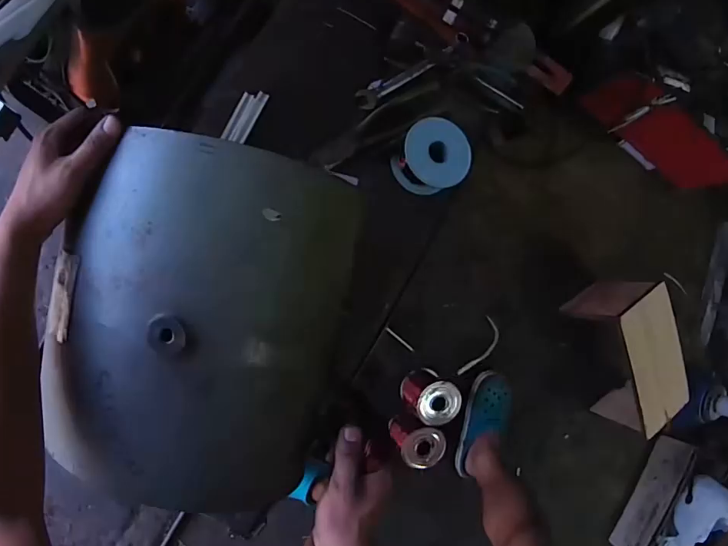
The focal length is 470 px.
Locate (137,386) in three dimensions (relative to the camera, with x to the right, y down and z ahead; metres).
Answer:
(-0.171, 0.090, 0.326)

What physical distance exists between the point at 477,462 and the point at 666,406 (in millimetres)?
498

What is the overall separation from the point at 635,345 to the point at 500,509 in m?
0.472

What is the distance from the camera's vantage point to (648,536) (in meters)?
1.122

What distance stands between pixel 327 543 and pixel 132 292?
28.1 centimetres

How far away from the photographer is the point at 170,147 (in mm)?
332

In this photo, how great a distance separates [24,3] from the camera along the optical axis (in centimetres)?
30.7

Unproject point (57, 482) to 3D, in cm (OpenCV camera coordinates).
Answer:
(-74.2, 55.1, 91.8)

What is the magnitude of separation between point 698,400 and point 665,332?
0.496m

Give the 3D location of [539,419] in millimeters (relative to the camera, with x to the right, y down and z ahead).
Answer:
(485, 397, 1183)

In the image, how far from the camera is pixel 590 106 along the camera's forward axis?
109.5 centimetres

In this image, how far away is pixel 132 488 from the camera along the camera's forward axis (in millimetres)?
327

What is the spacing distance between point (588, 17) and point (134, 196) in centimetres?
106.5

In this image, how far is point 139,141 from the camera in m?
0.331

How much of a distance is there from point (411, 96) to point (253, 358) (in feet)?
1.617

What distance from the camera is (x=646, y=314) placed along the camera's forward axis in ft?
3.104

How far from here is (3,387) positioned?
0.260 m

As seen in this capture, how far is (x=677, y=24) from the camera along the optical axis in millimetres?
750
